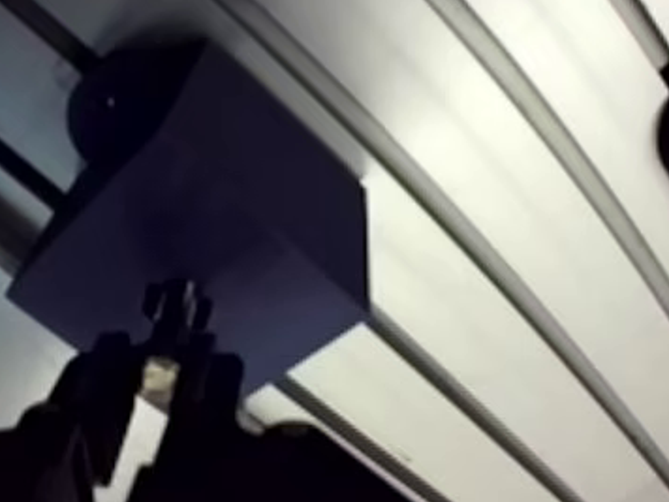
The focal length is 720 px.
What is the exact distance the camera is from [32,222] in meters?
0.258

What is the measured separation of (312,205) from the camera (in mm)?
207

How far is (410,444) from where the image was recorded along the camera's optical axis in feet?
1.062

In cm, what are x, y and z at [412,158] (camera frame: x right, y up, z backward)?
(2.8, 3.3, -25.5)

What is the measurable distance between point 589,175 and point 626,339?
0.080 meters

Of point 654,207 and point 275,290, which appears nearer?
point 275,290

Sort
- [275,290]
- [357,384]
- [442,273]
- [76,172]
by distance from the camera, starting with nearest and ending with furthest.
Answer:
[275,290] < [76,172] < [442,273] < [357,384]

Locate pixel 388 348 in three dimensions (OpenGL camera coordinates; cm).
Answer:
(2.2, -4.0, -29.5)

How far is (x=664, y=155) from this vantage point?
247 millimetres

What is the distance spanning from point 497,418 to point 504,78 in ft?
0.529

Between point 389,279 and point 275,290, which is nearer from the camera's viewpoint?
point 275,290

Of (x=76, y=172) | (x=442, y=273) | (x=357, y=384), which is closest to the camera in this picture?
(x=76, y=172)

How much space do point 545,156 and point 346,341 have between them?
4.27 inches

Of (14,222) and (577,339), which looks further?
(577,339)

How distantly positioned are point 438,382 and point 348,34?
0.519 ft

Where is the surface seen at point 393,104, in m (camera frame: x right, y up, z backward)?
(0.020, 0.049, -0.240)

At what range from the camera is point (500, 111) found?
0.242m

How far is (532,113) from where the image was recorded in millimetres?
251

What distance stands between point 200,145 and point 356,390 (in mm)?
163

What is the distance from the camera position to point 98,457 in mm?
136

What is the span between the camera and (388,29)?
22.7cm

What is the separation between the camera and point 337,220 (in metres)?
0.215

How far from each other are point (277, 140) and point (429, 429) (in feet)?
0.546
